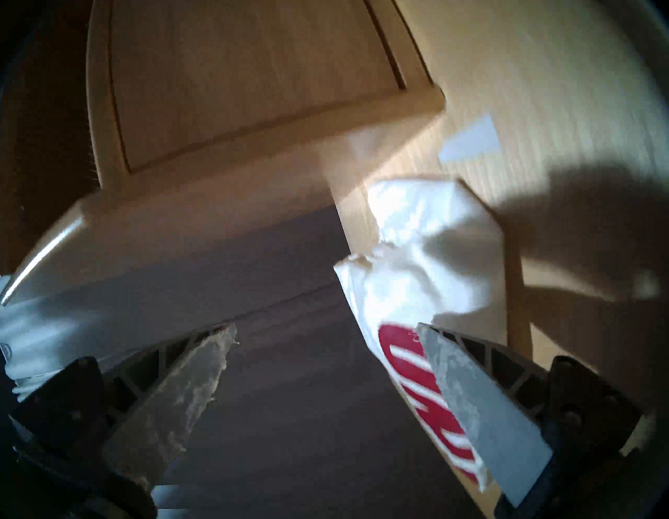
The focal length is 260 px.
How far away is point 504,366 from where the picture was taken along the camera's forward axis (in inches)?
2.70

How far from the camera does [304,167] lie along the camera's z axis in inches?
5.67

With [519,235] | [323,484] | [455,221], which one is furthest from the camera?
[323,484]

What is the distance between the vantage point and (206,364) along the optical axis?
0.281 ft

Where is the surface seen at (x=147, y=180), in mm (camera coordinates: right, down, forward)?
(-81, -34, 103)

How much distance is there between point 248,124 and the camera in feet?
0.357

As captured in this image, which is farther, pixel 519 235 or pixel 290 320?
pixel 290 320

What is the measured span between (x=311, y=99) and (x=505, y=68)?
8.1 cm

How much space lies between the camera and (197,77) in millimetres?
103

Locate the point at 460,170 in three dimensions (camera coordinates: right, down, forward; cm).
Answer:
(6.7, -4.5, 12.4)

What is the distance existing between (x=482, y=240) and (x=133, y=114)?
0.171m

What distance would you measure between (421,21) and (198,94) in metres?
0.112

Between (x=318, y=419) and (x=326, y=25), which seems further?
(x=318, y=419)

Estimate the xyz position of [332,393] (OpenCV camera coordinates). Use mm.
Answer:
(11, 592, 1074)

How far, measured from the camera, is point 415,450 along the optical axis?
1.156m

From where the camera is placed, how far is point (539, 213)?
0.286 ft

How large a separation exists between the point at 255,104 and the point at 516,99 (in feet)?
0.349

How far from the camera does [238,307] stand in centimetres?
101.3

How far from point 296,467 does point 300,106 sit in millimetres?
1468

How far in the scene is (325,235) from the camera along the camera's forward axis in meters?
1.026

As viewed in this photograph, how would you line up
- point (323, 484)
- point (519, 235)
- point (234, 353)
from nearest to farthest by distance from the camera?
point (519, 235), point (234, 353), point (323, 484)

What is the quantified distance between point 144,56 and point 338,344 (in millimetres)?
1074

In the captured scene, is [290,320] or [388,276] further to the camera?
[290,320]
